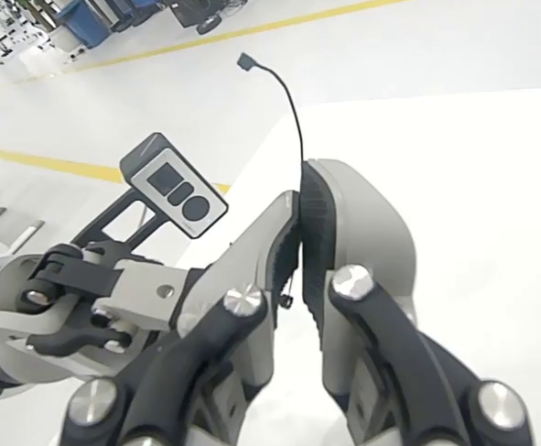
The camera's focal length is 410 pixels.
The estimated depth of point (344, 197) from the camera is 4 inches.
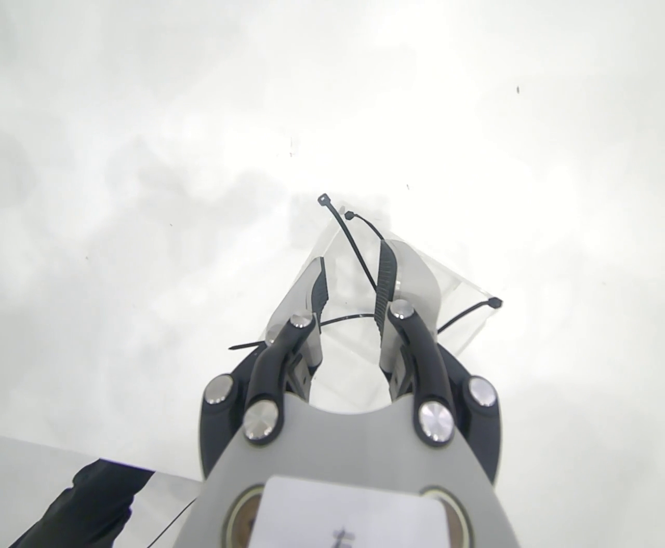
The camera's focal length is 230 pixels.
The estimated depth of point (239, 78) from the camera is 6 inches.
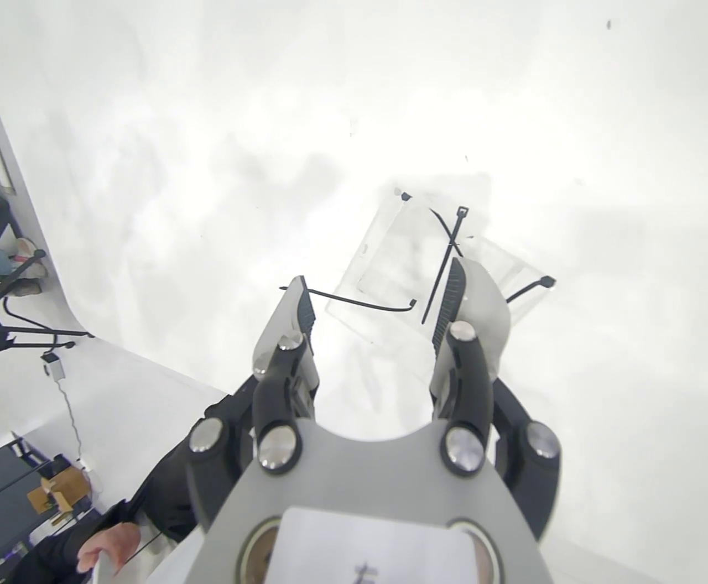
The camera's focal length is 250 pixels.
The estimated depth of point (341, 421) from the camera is 10 inches.
